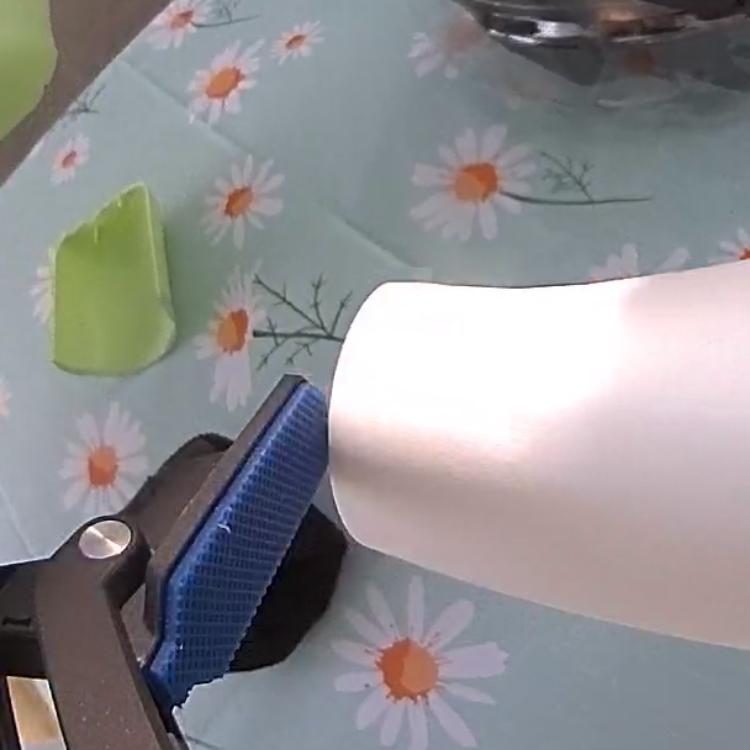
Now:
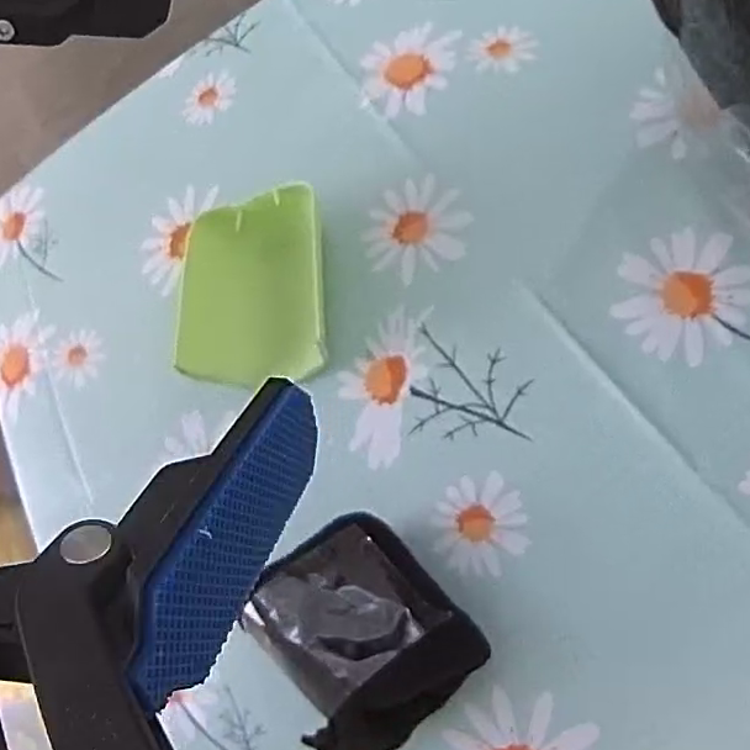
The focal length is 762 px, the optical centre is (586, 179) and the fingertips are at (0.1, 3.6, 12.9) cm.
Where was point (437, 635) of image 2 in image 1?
[310, 543]
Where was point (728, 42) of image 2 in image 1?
out of view
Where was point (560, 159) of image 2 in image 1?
[353, 109]
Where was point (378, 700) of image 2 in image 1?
[270, 619]
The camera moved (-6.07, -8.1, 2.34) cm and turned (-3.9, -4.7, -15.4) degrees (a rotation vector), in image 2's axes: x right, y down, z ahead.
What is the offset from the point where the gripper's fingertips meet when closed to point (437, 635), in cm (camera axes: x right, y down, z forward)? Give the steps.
Same point in image 1: (310, 543)
Lens distortion: too large to triangulate
Depth ≈ 21.3 cm
Right of the camera ≈ -4.9 cm
Down from the camera ≈ 14.9 cm
Offset = (right, down, depth) - fingertips = (-4.9, 14.9, 21.3) - (0.1, 3.6, 12.9) = (-5.0, 11.3, 8.4) cm
Would the fingertips close on that exact spot? no
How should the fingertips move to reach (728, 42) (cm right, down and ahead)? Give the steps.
Same point in image 1: out of view, so can't triangulate
Depth ≈ 22.3 cm
Right of the camera ≈ 4.3 cm
Down from the camera ≈ -4.1 cm
Offset = (right, down, depth) - fingertips = (4.3, -4.1, 22.3) - (0.1, 3.6, 12.9) = (4.2, -7.7, 9.4) cm
Would the fingertips close on that exact spot? no
